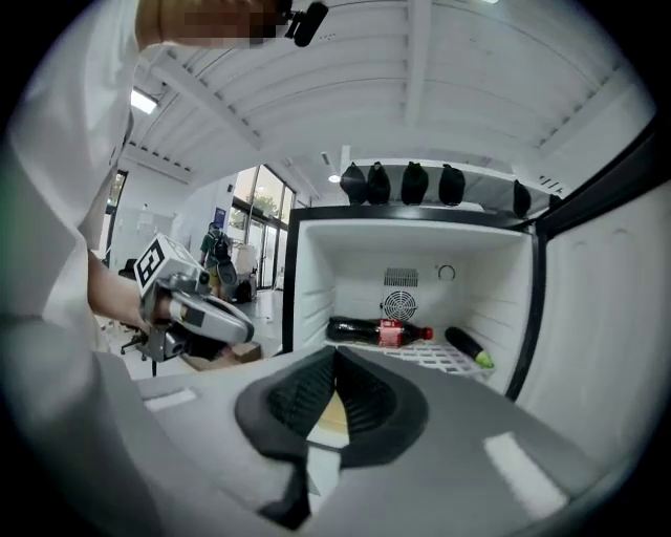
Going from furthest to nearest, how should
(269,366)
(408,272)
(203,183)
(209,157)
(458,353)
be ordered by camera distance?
(203,183) → (209,157) → (408,272) → (458,353) → (269,366)

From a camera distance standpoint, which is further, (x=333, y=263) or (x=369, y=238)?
(x=333, y=263)

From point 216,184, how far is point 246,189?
3.884 ft

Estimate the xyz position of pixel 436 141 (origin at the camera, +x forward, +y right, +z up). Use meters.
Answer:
(1.338, 1.148, 1.432)

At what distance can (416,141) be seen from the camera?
1408mm

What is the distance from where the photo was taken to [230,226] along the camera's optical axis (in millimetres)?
3684

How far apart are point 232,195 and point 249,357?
3.73 meters

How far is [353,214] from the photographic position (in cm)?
22.1

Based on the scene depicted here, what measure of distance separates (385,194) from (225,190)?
13.158 feet

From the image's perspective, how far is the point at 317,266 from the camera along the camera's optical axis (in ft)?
0.97

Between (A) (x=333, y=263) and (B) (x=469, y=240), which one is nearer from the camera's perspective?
(B) (x=469, y=240)

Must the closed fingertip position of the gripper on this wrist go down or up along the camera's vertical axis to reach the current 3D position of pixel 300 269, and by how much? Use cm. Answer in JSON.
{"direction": "up", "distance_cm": 4.9}

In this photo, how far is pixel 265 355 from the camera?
1.75 m

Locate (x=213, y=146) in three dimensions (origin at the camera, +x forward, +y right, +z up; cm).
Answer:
(164.2, -180.9, 177.8)

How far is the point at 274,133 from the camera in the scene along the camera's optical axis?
1633 mm

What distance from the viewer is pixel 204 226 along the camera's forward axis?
275.5 centimetres

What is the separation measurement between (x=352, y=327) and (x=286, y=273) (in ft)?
0.66

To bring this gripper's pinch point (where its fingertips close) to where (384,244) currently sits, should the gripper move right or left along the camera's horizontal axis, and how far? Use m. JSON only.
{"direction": "right", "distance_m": 0.106}

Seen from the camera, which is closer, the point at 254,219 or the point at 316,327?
the point at 316,327

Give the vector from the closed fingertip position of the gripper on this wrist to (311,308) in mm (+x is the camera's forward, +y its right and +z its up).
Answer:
(178, -37, -25)

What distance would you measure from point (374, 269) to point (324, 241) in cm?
17.9

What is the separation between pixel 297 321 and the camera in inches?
9.36

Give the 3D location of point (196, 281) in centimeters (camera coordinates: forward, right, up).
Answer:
(18.3, -20.0, -2.2)

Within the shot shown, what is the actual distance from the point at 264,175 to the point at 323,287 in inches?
225.36

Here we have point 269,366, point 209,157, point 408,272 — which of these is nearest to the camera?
point 269,366

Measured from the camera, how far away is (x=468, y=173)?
0.78m

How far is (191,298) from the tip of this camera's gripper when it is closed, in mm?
172
